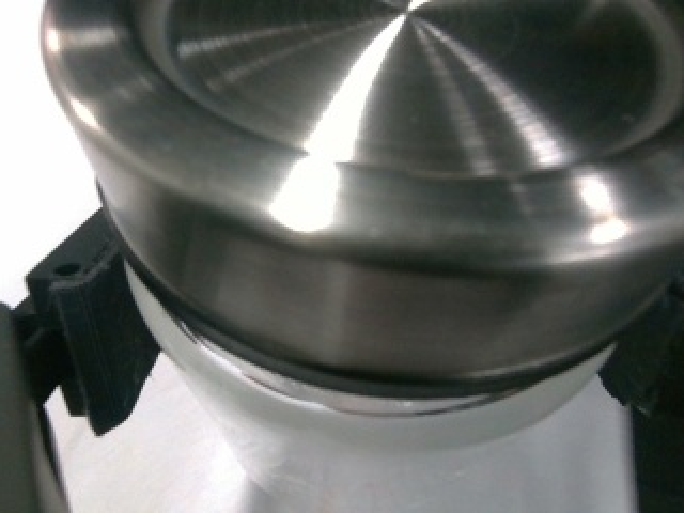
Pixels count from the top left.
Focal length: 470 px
[request] Need the camera-distance difference: the spot at pixel (546, 424) minus the spot at pixel (368, 437).
(A) 12.3 centimetres (B) 2.7 centimetres (C) 5.8 centimetres (D) 1.3 centimetres
[reply] (A)
[request] How long would a straight line from the spot at pixel (597, 445) to the spot at pixel (372, 415) be?
(A) 16.6 centimetres (B) 26.8 centimetres
[reply] (A)
[request] How far away from the viewer does the spot at pixel (58, 225) sit?
(A) 5.4 centimetres (B) 10.8 centimetres (C) 21.4 centimetres
[reply] (C)
